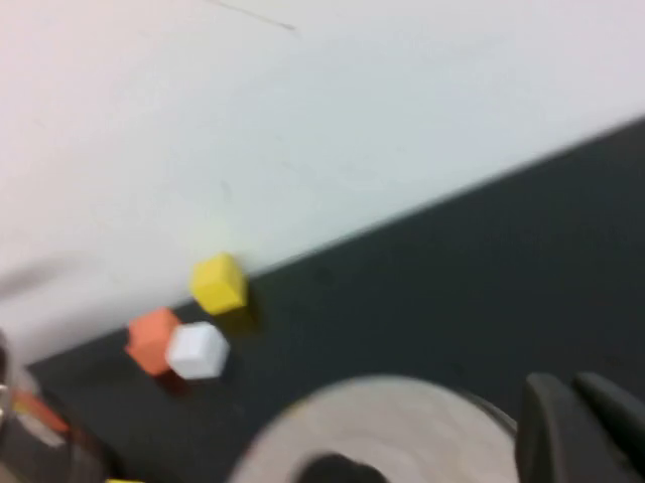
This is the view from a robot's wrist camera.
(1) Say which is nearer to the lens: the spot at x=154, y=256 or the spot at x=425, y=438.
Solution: the spot at x=425, y=438
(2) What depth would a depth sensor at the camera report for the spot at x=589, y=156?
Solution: roughly 54.4 cm
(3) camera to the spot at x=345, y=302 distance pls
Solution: roughly 52.3 cm
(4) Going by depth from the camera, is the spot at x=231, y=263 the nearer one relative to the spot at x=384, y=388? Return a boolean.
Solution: false
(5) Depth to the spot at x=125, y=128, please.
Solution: roughly 51.4 cm
